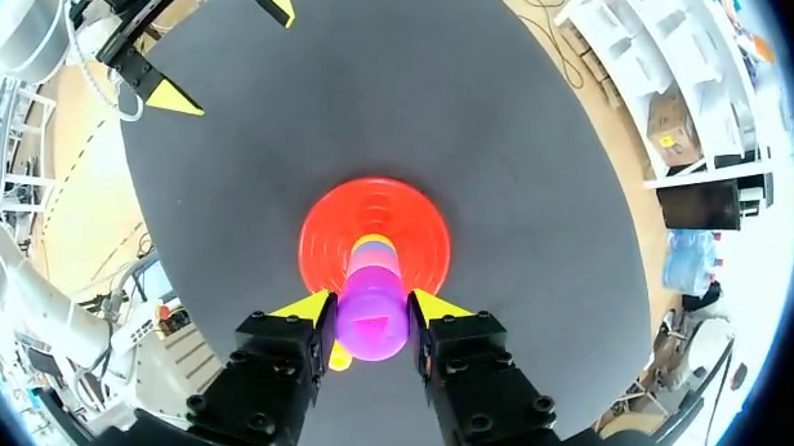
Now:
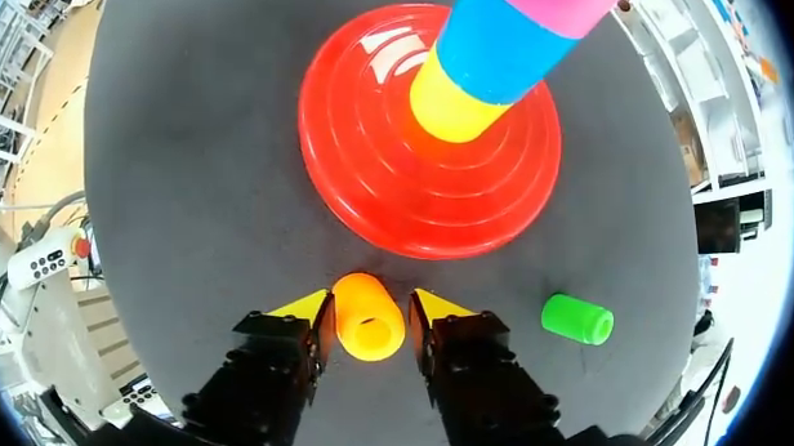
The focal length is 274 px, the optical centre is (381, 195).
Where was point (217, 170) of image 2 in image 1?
[267, 289]
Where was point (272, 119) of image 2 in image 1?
[289, 263]
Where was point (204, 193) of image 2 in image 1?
[263, 300]
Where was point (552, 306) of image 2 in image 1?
hidden
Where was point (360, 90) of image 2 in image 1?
[328, 259]
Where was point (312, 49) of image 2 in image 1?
[299, 218]
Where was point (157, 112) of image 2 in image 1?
[218, 255]
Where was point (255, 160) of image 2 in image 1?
[286, 284]
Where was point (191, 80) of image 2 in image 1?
[233, 236]
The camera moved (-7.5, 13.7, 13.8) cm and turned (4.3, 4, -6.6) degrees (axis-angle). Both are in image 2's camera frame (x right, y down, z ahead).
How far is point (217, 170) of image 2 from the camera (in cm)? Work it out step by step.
Match in image 1: (267, 289)
Lens distortion: too large to triangulate
Depth by eye ~ 14.8 cm
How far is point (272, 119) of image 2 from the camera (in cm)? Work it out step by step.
Match in image 1: (289, 263)
Lens distortion: too large to triangulate
Depth by eye ~ 15.5 cm
